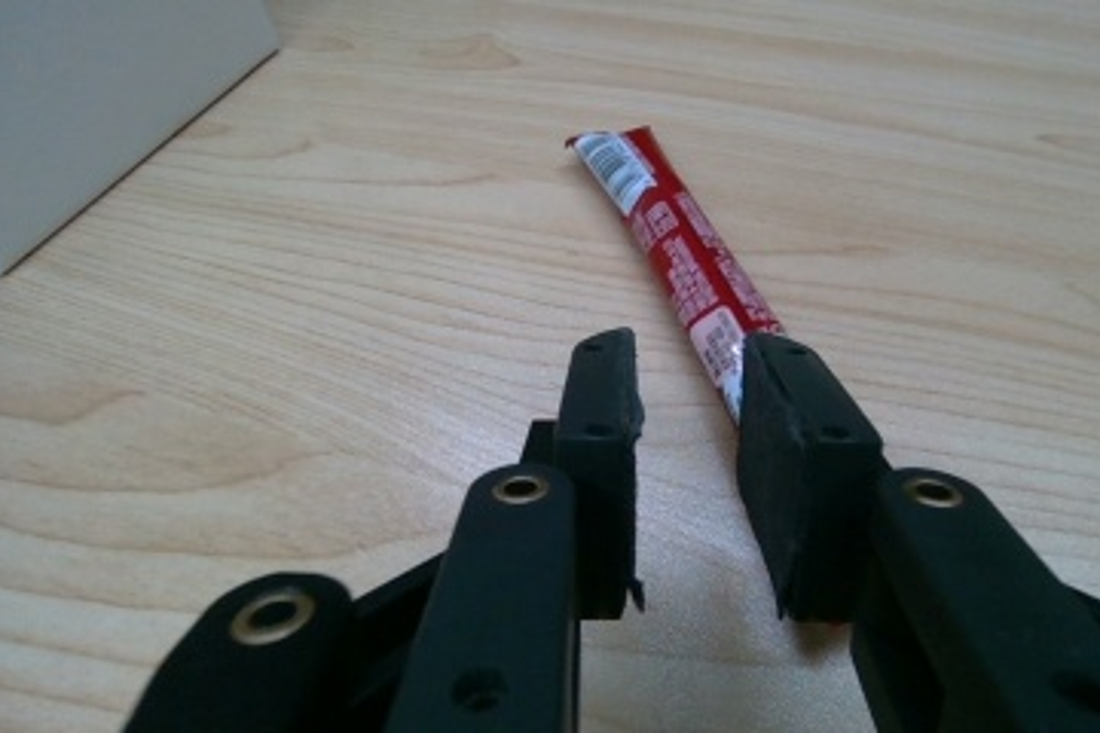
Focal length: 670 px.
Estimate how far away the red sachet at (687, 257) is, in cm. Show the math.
Actual span ≈ 1.7 cm
Edges: (660, 274), (720, 238)
Apparent span = √((720 − 660)² + (274 − 238)²) = 70 px
Distance from the camera = focal length × actual span ÷ apparent span = 670 × 1.7 ÷ 70 = 16.3 cm
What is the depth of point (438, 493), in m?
0.139
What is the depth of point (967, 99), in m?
0.216
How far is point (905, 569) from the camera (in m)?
0.063
